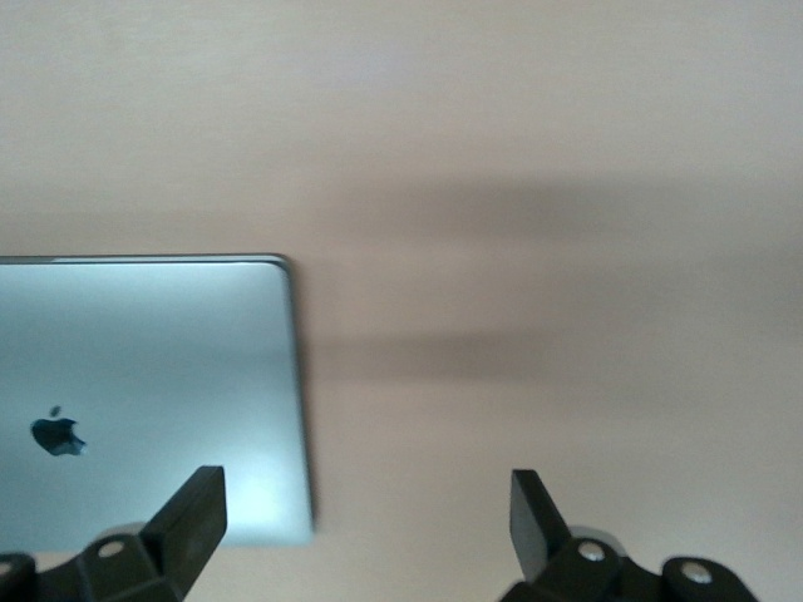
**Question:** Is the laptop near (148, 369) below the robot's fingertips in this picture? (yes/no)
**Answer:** No.

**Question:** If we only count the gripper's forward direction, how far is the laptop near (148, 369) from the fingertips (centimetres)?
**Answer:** 12.4 centimetres.

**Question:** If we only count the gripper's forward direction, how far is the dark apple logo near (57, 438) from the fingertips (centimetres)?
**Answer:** 13.4 centimetres.

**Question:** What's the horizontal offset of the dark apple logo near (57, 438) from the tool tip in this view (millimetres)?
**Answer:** From here, 204 millimetres to the left.

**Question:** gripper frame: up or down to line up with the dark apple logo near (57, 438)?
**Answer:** Move the gripper down.

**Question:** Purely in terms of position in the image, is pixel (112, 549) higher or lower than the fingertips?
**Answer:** In the image, pixel (112, 549) appears lower than the fingertips.

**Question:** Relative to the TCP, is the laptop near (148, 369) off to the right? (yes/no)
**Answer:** No

